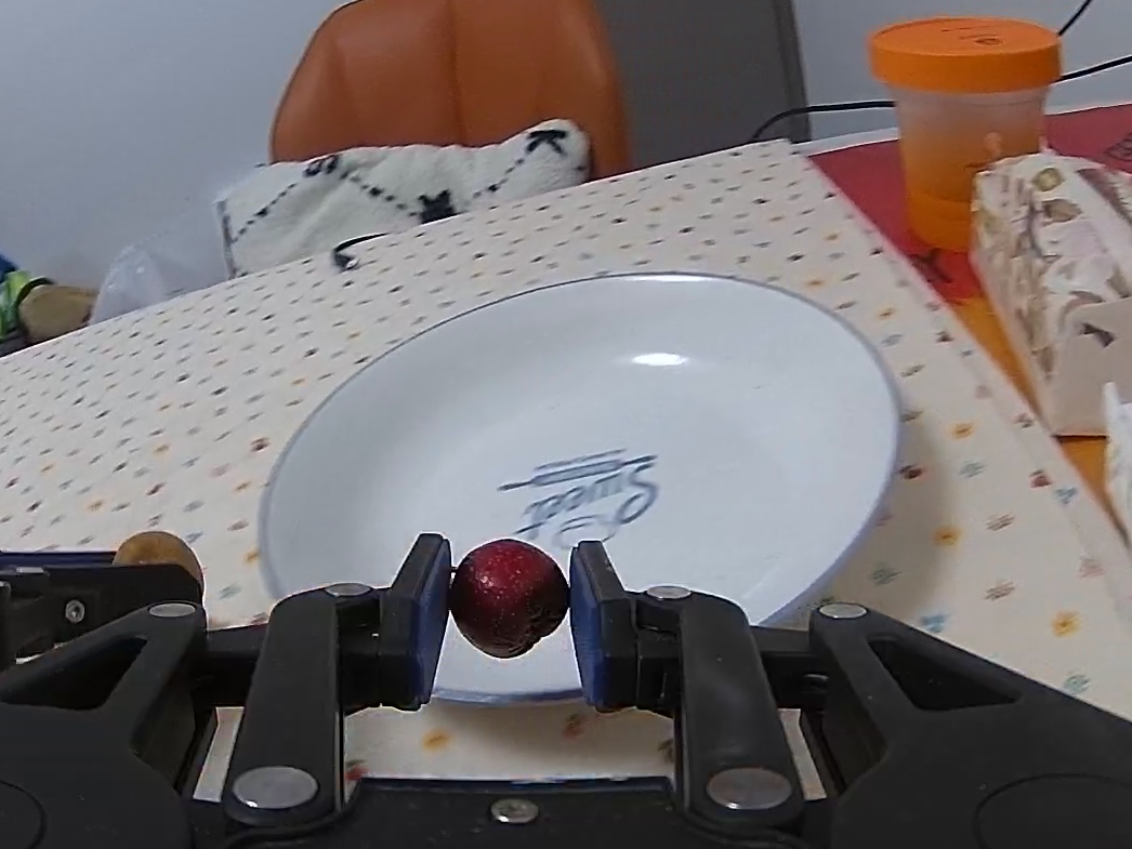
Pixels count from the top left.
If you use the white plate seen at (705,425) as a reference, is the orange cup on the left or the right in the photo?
right

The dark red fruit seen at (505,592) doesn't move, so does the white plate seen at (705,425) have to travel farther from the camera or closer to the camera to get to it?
closer

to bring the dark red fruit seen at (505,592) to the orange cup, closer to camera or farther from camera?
farther

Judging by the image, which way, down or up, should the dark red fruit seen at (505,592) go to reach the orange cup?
up

